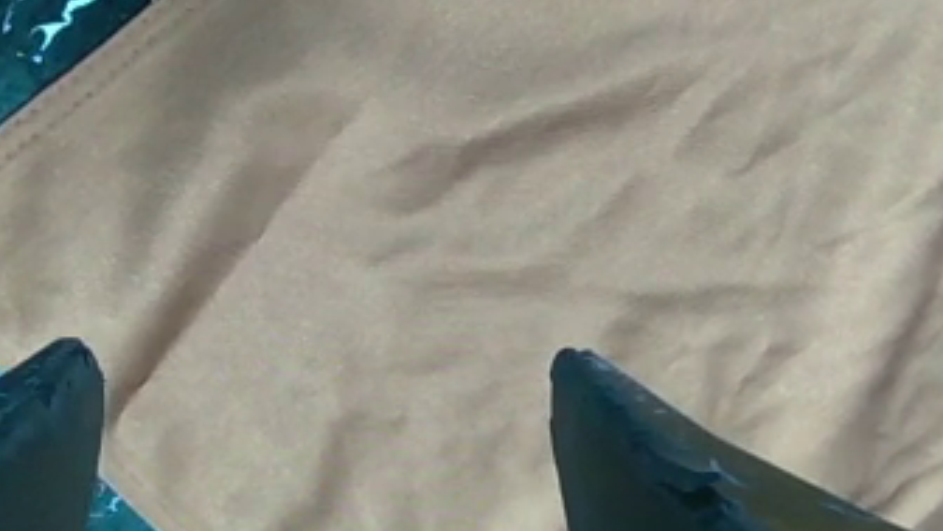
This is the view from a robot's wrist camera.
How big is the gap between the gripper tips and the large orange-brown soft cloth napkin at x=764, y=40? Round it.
18 cm
